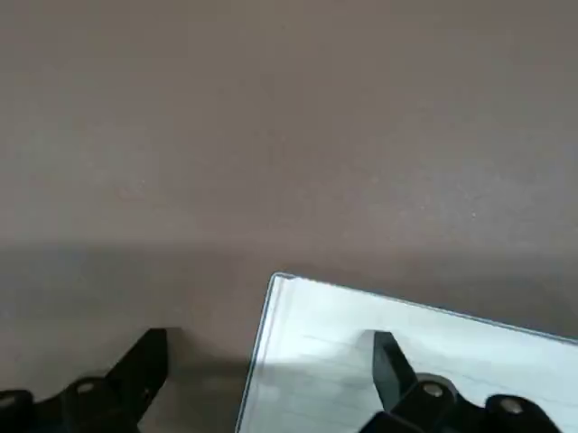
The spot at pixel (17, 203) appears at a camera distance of 15.1 cm.
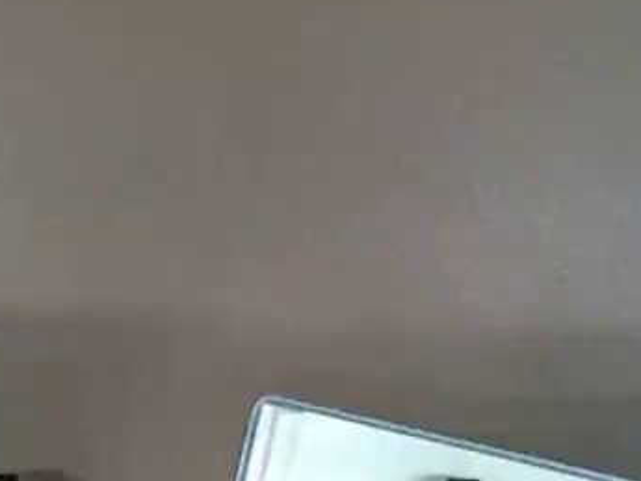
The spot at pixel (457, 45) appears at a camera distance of 16.1 cm.
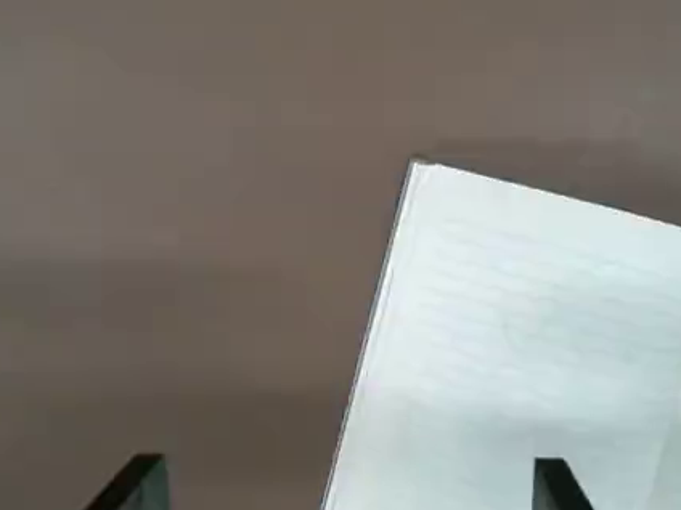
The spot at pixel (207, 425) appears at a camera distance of 29.8 cm.
